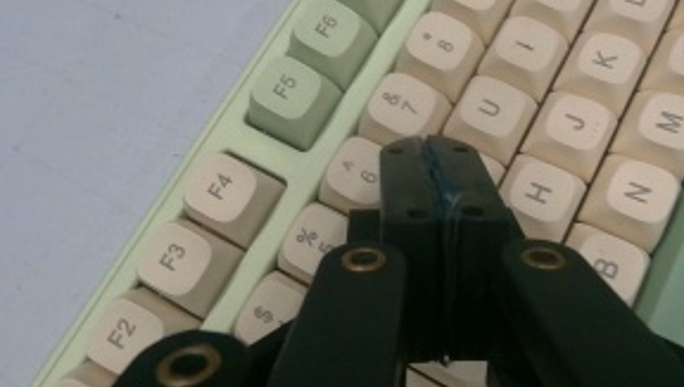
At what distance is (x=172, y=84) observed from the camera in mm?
186

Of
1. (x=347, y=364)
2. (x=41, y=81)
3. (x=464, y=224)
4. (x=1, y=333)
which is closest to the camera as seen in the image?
(x=347, y=364)

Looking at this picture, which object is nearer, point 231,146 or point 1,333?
point 231,146

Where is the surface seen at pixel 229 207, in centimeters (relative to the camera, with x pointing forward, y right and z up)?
(12.0, -2.5, -0.3)

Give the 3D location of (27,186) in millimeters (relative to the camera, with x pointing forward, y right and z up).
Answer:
(185, -105, 2)

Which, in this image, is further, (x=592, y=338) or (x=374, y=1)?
(x=374, y=1)

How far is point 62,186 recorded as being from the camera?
0.18 metres

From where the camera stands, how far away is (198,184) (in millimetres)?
122

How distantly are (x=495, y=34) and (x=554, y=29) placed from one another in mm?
14

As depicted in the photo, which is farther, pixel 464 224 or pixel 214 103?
pixel 214 103

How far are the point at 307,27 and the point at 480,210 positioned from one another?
0.07 metres

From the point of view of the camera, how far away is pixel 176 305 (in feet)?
0.39

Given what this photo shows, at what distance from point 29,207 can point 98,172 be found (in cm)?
2.6

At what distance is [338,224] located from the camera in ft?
0.38

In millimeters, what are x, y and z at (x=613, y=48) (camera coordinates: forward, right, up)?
(118, 65, 35)

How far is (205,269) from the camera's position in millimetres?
117

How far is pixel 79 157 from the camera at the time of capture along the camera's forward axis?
0.605 feet

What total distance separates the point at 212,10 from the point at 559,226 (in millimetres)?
146

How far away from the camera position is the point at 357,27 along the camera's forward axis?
0.426ft

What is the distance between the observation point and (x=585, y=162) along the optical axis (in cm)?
11.2

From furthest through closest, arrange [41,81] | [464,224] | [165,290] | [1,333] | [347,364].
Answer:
1. [41,81]
2. [1,333]
3. [165,290]
4. [464,224]
5. [347,364]

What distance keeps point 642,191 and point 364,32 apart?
76 mm

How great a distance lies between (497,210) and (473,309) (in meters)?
0.02
